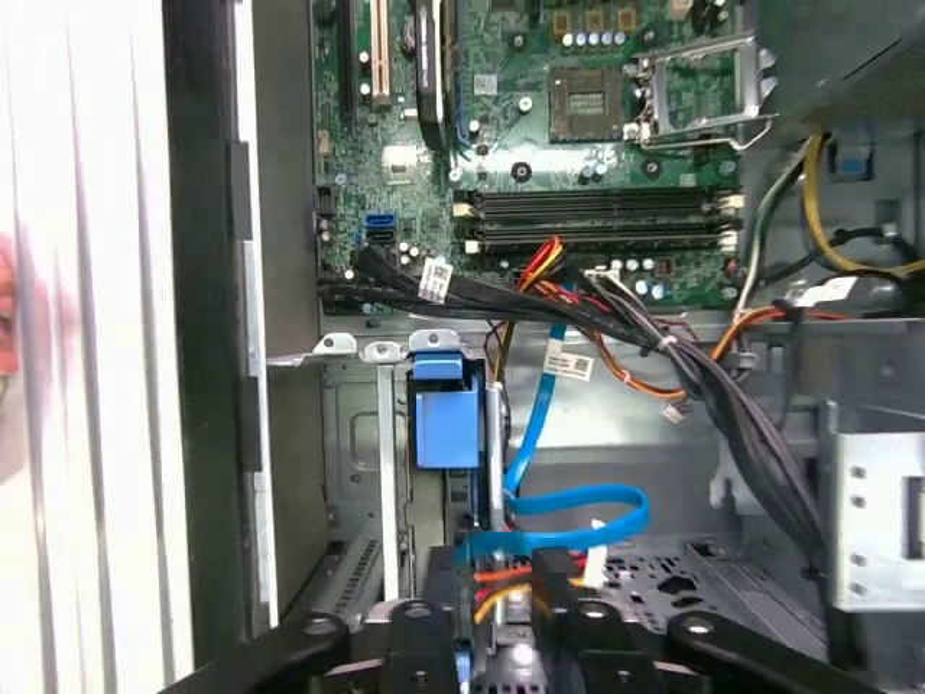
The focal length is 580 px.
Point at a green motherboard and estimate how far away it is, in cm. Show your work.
Pixel: (538, 162)
Endpoints: (317, 155), (736, 155)
Apparent span = 736 − 317 = 419 px
True span ≈ 24.1 cm
Distance from the camera = focal length × true span ÷ apparent span = 580 × 24.1 ÷ 419 = 33.4 cm
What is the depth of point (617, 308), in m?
0.277
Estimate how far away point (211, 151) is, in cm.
17.9
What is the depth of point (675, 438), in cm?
35.1
